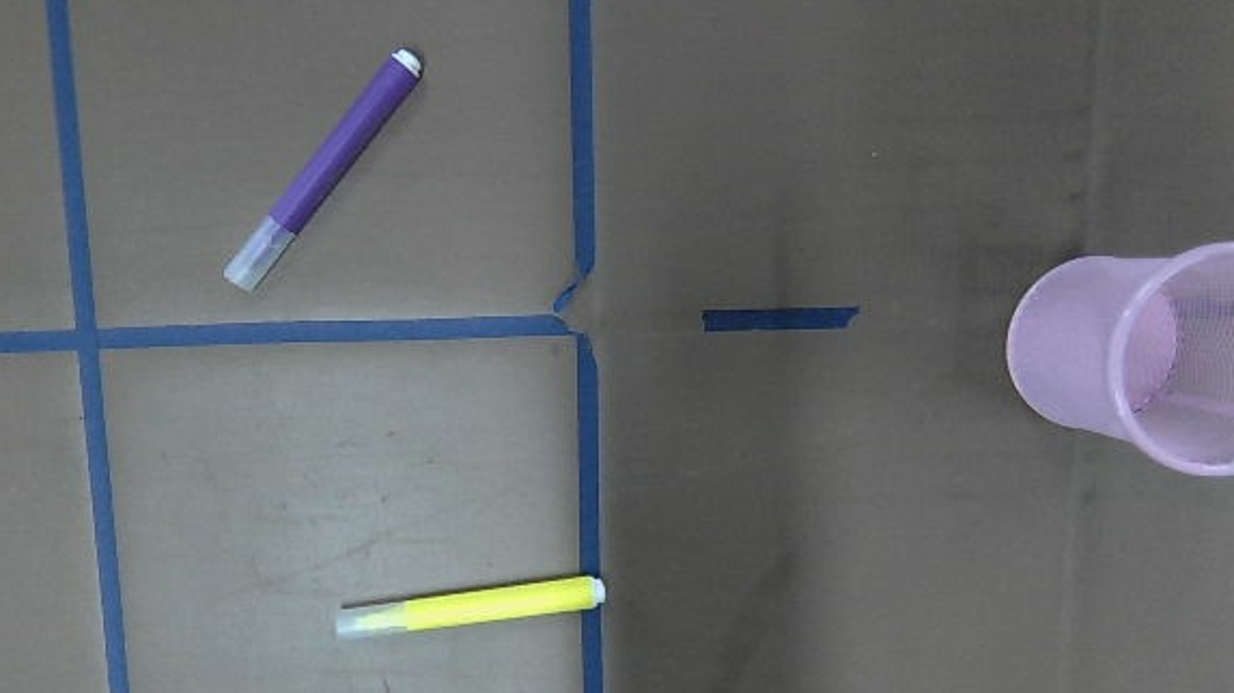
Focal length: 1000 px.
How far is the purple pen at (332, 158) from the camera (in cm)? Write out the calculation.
Real size: about 13.5 cm
Edges: (235, 282), (415, 54)
Apparent size = sqrt((415 - 235)^2 + (282 - 54)^2) = 290 px
Distance = focal length * real size / apparent size = 1000 * 13.5 / 290 = 46.6 cm
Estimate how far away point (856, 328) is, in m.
0.475
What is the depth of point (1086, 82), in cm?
45.8
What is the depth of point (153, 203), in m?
0.467
